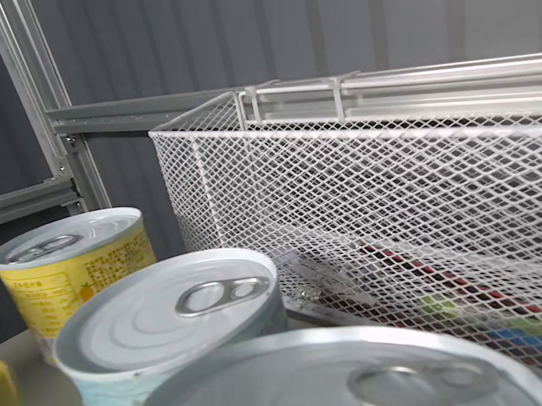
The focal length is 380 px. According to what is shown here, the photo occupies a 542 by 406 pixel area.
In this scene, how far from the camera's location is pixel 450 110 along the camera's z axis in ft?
0.729

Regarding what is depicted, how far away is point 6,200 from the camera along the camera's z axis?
0.613m

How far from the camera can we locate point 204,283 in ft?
0.512

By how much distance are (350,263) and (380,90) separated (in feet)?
0.402

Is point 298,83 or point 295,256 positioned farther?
point 298,83

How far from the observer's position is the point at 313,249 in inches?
8.23

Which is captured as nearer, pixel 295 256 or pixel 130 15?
pixel 295 256

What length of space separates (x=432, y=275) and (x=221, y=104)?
232mm

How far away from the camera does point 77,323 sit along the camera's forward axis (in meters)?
0.147

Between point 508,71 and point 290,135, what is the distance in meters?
0.128

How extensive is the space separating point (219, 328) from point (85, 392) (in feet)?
0.132

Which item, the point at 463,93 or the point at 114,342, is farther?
the point at 463,93

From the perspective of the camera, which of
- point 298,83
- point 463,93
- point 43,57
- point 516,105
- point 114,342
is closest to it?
point 114,342

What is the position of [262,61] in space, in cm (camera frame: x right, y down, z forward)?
(-0.4, -11.7, 35.5)

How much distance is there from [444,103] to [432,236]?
0.105 m

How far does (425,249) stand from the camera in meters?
0.164

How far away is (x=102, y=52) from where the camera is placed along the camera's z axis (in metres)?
0.529

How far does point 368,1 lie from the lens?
26.6 centimetres

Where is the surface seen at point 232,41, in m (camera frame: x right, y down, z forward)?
(-0.030, -0.136, 0.372)

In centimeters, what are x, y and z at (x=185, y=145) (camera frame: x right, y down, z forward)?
(-4.9, -3.2, 25.3)

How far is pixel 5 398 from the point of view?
5.56 inches

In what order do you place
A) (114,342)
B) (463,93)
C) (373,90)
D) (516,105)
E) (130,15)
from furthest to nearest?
(130,15), (373,90), (463,93), (516,105), (114,342)

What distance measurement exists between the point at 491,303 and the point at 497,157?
69 mm
